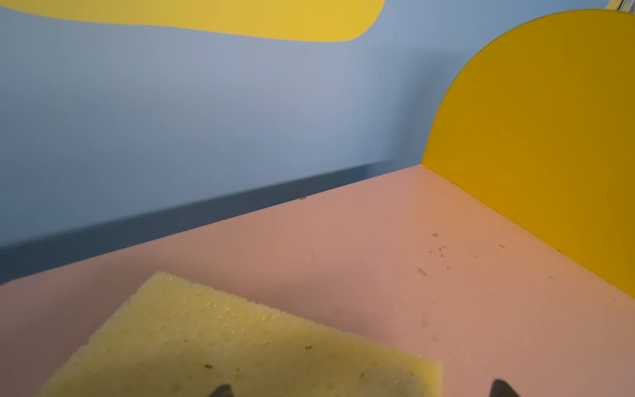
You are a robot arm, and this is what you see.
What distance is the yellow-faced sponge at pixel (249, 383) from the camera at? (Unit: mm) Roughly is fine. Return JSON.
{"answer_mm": 103}

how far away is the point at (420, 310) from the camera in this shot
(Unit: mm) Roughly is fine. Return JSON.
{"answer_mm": 169}

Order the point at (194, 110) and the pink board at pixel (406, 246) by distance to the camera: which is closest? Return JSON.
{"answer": "pink board at pixel (406, 246)"}

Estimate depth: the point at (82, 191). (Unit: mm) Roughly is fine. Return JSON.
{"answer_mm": 242}

